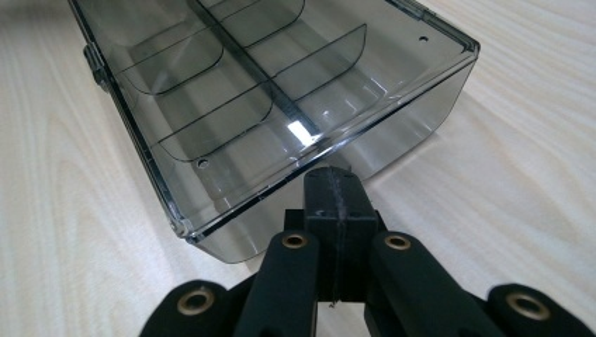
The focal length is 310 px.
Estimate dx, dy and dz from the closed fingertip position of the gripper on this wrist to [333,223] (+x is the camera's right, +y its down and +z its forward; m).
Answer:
(0.000, 0.007, -0.040)

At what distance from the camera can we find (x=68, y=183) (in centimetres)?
16.7

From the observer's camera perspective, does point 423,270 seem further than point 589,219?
No

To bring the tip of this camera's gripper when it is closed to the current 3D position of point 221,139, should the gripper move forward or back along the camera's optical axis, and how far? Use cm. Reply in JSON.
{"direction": "forward", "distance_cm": 4.1}

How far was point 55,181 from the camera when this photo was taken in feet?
0.56

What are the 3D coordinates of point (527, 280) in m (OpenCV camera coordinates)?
(0.088, 0.043, 0.116)

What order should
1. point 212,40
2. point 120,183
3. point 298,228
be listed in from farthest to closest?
point 212,40
point 120,183
point 298,228

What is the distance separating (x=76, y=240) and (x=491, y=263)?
7.41 inches

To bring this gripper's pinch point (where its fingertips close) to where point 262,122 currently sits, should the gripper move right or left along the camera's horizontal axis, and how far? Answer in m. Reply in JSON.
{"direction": "left", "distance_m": 0.027}

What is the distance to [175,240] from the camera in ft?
0.47

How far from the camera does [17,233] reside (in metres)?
0.16

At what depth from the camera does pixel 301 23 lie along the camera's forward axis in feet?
0.66

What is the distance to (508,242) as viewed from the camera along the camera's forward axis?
0.12 metres

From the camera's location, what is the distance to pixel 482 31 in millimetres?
183

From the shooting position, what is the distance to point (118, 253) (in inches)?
5.63

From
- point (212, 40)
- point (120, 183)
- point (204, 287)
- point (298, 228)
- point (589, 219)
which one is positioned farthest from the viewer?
point (212, 40)

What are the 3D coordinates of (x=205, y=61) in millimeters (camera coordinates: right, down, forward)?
(-56, -66, 187)

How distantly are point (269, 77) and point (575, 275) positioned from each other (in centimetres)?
16.5

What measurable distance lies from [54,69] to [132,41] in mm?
75

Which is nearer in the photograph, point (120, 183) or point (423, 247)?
point (423, 247)

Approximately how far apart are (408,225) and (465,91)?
0.08 metres

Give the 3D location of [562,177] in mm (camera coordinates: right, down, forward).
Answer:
(117, 4, 133)

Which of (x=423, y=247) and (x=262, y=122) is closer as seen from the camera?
(x=423, y=247)

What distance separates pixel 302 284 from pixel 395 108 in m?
0.06

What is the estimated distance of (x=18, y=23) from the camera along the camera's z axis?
0.26 metres

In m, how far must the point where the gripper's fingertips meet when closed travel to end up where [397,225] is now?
0.04

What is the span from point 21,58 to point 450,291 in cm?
31.5
